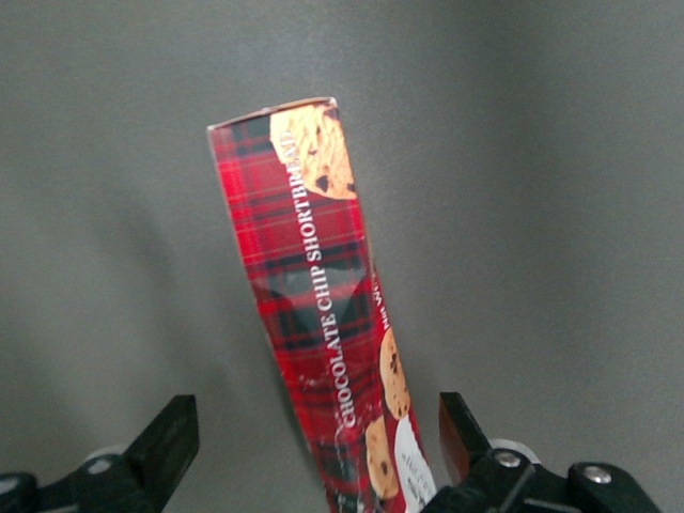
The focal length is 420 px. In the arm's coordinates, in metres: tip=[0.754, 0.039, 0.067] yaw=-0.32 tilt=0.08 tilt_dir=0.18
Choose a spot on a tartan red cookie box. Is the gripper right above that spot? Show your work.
Tartan red cookie box: at (311, 278)
Going straight down, the gripper lands at: (314, 394)
Offset right in the picture ≈ 0.000 m
Offset up in the picture ≈ 0.048 m
Picture right, in the arm's axes = (cos(yaw), sin(yaw)) = (cos(-0.32), sin(-0.32)) = (0.949, -0.315)
Picture up, in the arm's axes = (-sin(yaw), cos(yaw)) = (0.315, 0.949)
Move = offset right × picture right + offset up × picture up = 0.000 × (0.949, -0.315) + 0.048 × (0.315, 0.949) = (0.015, 0.046) m
Target = tip + move = (0.754, 0.039) + (0.015, 0.046) = (0.769, 0.085) m
Distance to move = √(0.015² + 0.046²) = 0.048 m
Lined up (within 0.02 m)? 0.048 ≥ 0.02, so no
